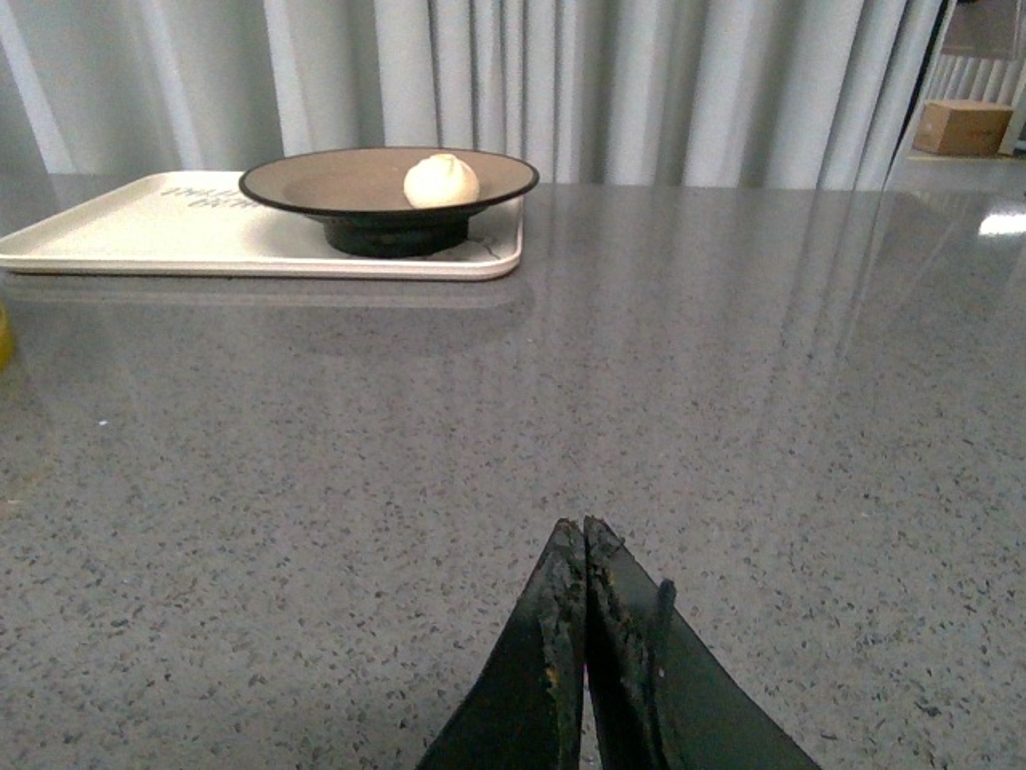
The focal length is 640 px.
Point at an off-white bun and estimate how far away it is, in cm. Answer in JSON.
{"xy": [440, 180], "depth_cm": 47.4}
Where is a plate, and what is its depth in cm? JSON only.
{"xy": [343, 188], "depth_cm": 53.2}
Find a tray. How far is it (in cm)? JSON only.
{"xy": [180, 223], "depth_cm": 54.2}
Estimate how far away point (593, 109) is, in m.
0.675
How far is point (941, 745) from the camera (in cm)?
15.8
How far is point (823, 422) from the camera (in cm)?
28.9
